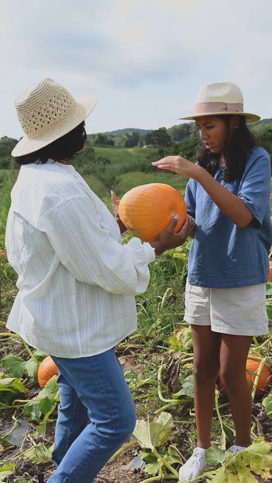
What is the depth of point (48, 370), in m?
2.88
